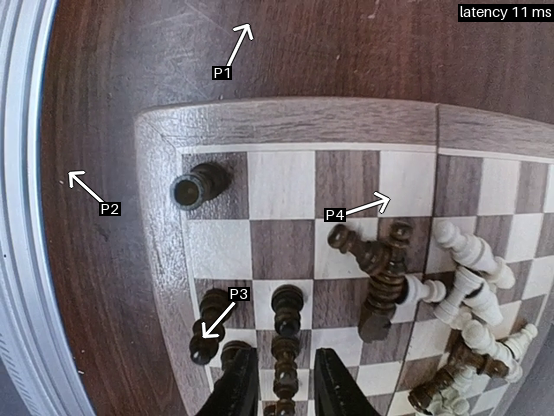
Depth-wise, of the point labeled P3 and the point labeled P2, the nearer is the point labeled P3.
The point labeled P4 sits 130 mm from the camera.
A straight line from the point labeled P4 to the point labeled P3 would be 100 mm long.
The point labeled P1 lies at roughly 134 mm from the camera.
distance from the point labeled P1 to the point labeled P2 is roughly 138 mm
